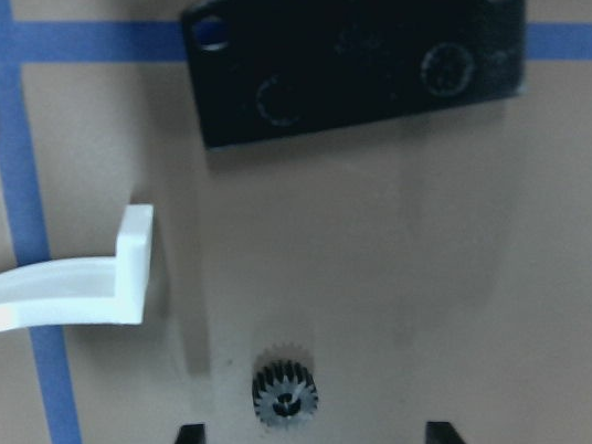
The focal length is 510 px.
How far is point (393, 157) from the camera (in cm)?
15.1
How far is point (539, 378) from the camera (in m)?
0.189
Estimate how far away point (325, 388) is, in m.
0.178
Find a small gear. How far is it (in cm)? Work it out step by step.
Location: (285, 395)
Opposite edges: (253, 394), (317, 394)
Span in pixels = 317 − 253 = 64 px
Actual span ≈ 2.2 cm
Distance = focal length × actual span ÷ span in pixels = 510 × 2.2 ÷ 64 = 17.5 cm
